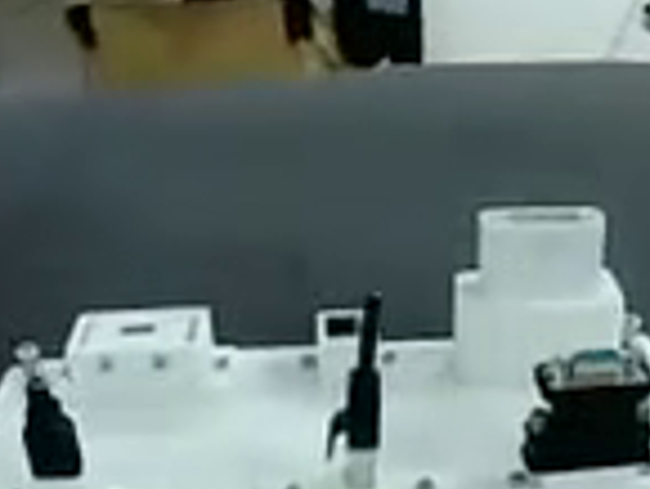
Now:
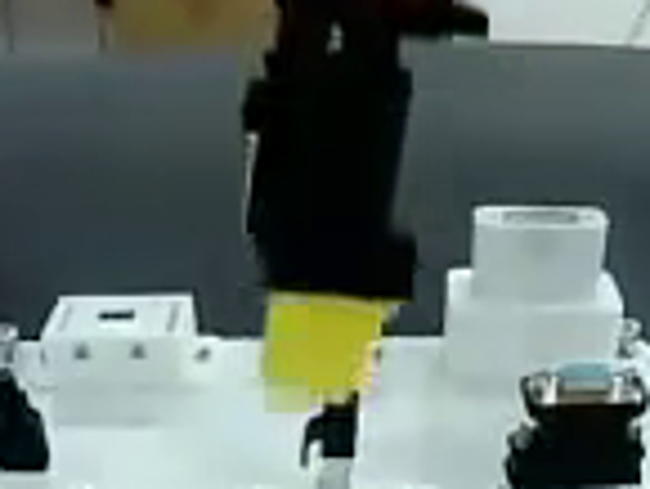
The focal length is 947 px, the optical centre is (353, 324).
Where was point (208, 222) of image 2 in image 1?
[219, 240]
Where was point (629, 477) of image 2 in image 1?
[641, 457]
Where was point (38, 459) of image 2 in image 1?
[71, 466]
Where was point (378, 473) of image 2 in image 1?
[401, 463]
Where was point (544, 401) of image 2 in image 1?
[557, 386]
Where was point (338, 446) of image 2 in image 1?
[362, 438]
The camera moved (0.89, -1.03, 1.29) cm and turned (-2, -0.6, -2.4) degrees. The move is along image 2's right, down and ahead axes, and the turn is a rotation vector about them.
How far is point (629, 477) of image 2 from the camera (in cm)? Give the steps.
Match in image 1: (641, 457)
Lens distortion: too large to triangulate
Depth: about 26.3 cm
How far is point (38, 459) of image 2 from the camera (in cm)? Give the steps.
Match in image 1: (71, 466)
Lens distortion: too large to triangulate
Depth: about 26.3 cm
